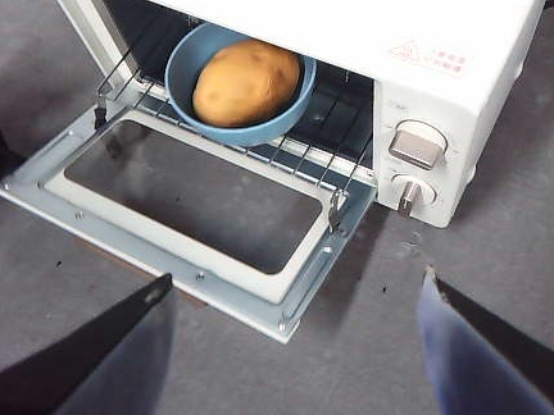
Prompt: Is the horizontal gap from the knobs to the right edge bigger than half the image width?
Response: no

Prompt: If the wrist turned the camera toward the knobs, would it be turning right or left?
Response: right

